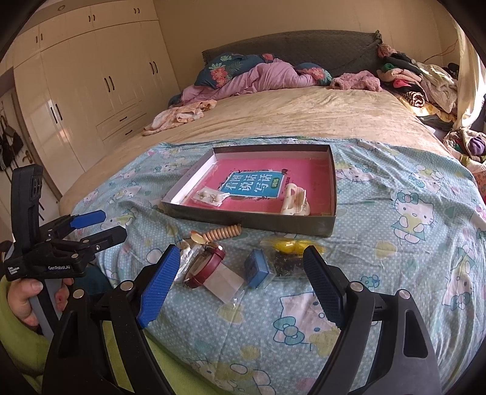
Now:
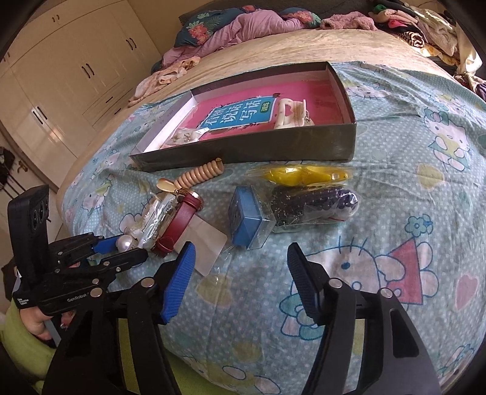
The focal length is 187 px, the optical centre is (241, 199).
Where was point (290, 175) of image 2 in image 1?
[288, 247]
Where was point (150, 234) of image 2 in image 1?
[183, 271]
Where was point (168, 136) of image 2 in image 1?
[192, 188]
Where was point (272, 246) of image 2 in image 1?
[271, 288]
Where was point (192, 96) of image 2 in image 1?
[213, 154]
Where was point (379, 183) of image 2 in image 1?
[346, 254]
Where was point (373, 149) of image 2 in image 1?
[347, 228]
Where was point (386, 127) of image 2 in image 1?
[361, 210]
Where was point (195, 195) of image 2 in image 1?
[220, 248]
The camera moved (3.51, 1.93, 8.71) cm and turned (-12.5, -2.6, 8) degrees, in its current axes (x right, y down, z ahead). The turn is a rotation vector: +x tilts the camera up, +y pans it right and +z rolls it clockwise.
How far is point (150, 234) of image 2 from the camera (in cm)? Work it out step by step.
In image 1: (183, 271)
Lens distortion: too large to triangulate
Depth by eye ≈ 17.7 cm
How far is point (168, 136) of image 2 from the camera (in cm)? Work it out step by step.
In image 1: (192, 188)
Lens distortion: too large to triangulate
Depth by eye ≈ 32.1 cm
